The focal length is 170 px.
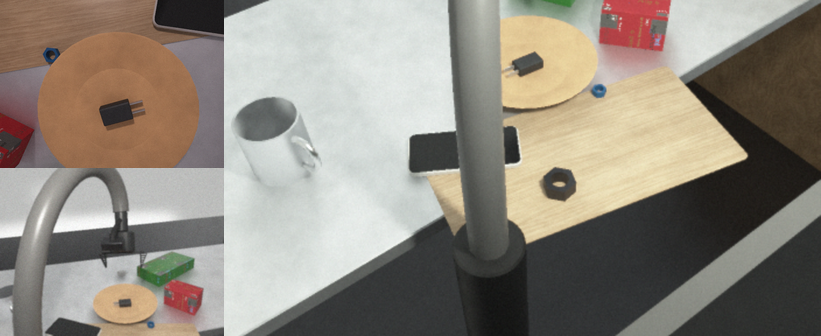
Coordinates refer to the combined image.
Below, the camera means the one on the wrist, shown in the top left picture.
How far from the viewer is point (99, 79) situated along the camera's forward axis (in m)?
0.238

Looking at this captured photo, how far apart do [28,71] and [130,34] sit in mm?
157

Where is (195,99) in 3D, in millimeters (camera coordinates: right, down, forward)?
(107, 19, 215)

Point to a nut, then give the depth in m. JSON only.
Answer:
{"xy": [47, 53], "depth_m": 0.235}

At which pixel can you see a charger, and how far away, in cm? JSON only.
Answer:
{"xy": [117, 111], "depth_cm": 22.5}

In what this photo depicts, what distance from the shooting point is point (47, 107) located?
0.234 m

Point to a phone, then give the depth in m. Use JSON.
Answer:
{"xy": [201, 11], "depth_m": 0.212}

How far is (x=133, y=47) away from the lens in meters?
0.216

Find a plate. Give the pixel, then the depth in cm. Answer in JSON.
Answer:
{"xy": [109, 81], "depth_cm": 23.8}

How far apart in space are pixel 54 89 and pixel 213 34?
222 mm

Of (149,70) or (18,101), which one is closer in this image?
(149,70)

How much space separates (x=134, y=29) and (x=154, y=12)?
1.27 inches

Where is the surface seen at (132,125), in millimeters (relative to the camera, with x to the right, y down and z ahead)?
(30, 61, 245)

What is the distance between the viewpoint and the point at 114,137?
250 mm

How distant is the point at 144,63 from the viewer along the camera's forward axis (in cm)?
22.5

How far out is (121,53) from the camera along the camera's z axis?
0.222m

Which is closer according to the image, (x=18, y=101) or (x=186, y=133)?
(x=186, y=133)

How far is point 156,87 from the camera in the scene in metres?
0.233
